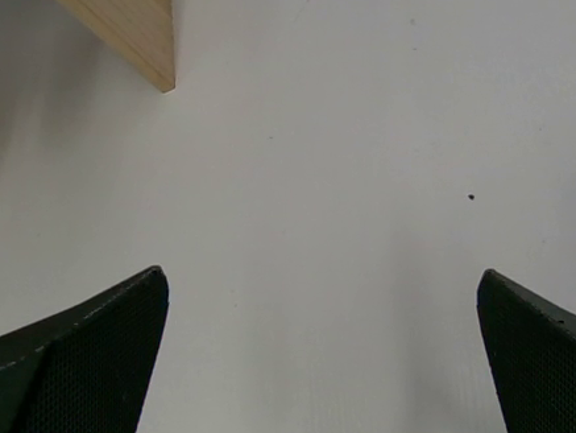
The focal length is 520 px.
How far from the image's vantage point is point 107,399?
114mm

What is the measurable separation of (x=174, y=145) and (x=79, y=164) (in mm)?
113

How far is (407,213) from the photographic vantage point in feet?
1.195

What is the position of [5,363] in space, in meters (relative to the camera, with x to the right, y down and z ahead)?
(-0.044, 0.023, 0.084)

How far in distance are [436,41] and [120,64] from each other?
33.3 cm

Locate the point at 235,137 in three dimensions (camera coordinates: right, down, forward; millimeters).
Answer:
(-45, -68, 456)

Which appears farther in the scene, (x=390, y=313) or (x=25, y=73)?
(x=25, y=73)

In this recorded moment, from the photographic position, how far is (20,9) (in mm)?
681

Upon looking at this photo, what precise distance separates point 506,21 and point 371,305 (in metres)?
0.240

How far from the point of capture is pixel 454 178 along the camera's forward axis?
0.358 meters

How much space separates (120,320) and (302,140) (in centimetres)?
32.0

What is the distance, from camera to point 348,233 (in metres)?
0.379

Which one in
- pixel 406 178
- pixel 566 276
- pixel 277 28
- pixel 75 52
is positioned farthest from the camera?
pixel 75 52

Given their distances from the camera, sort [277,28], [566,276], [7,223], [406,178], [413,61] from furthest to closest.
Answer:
[7,223] → [277,28] → [413,61] → [406,178] → [566,276]

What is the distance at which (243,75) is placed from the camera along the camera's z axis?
0.478 m

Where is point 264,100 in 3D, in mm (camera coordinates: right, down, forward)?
(-20, -101, 457)

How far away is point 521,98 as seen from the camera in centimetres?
35.7

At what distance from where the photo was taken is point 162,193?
46.9 centimetres

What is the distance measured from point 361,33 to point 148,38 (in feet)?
0.654

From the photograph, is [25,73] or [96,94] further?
[25,73]

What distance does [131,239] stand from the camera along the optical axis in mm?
466

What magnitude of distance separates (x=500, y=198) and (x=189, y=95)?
0.303m
